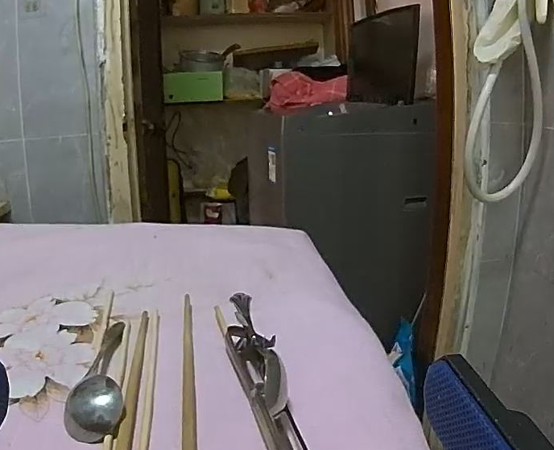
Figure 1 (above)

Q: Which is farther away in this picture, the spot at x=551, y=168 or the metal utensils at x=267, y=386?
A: spot at x=551, y=168
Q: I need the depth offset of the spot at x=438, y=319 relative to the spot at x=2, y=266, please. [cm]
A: 60.9
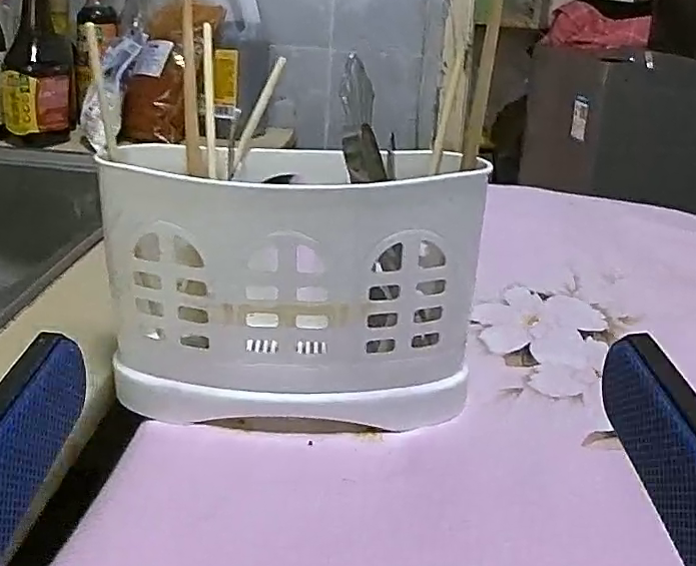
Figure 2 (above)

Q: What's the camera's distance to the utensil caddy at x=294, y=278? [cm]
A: 26.5
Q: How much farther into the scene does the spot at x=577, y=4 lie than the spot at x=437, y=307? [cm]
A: 144.1
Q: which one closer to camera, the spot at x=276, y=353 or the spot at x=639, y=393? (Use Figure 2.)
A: spot at x=639, y=393
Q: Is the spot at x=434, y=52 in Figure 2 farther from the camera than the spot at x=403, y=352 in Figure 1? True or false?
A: false
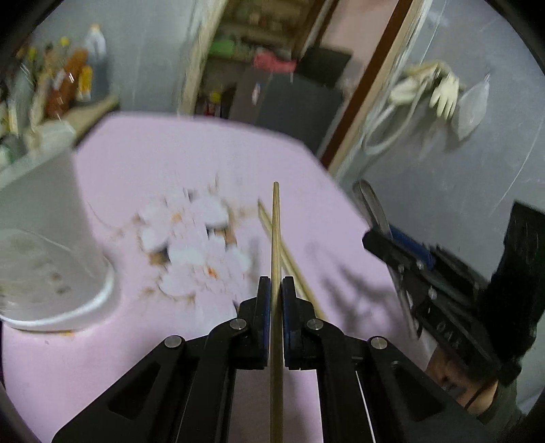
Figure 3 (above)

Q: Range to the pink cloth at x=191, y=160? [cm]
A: 28.3
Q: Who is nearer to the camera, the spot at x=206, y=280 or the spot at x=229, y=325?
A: spot at x=229, y=325
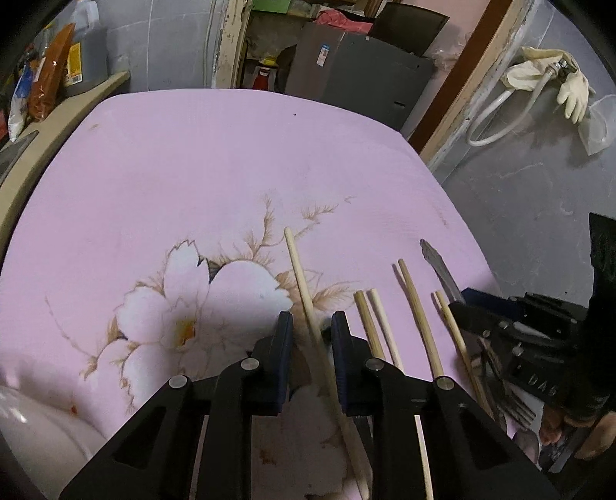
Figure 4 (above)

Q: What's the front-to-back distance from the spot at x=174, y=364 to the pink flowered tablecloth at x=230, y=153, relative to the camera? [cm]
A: 8.0
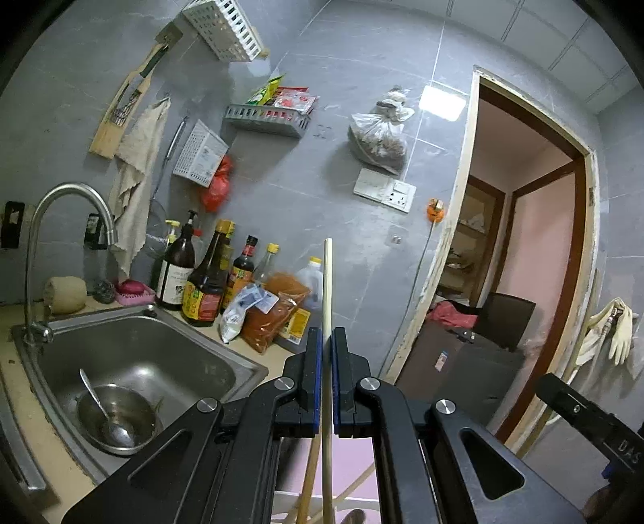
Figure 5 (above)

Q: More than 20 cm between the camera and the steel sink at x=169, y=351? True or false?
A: true
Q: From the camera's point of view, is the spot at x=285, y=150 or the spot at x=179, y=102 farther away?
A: spot at x=285, y=150
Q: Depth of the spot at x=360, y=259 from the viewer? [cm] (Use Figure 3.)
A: 26.0
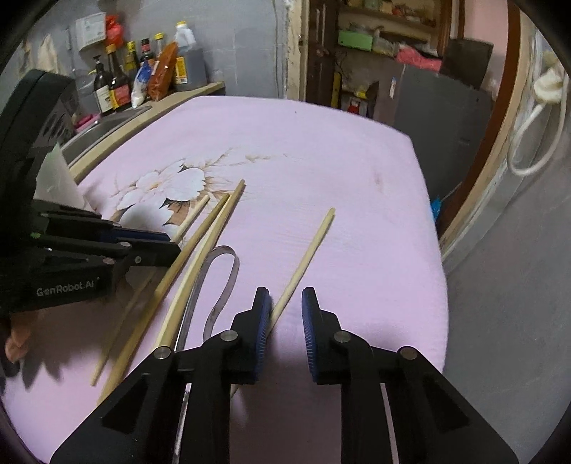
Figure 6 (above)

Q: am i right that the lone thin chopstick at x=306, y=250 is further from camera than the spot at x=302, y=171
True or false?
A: false
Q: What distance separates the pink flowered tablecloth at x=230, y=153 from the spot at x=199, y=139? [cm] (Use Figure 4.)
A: 3.7
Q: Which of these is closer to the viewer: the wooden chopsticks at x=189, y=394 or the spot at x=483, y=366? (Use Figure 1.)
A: wooden chopsticks at x=189, y=394
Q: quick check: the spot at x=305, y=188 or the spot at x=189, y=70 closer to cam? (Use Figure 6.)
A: spot at x=305, y=188
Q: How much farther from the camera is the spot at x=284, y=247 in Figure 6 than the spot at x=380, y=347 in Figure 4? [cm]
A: 2.8
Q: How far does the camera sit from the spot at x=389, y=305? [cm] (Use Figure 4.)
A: 14.6
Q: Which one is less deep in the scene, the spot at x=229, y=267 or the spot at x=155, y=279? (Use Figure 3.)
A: spot at x=155, y=279
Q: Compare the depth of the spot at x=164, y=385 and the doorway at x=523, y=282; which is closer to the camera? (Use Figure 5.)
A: spot at x=164, y=385
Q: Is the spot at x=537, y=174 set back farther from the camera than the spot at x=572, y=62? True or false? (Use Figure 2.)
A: true
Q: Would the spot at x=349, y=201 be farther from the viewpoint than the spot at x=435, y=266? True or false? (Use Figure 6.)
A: true
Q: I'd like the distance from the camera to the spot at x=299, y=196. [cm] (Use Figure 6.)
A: 19.0
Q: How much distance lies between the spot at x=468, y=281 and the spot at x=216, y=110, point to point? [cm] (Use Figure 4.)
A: 30.1
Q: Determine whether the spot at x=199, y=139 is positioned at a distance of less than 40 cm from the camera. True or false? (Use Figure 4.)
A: true
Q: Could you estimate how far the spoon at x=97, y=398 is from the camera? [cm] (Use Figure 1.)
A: 26.6
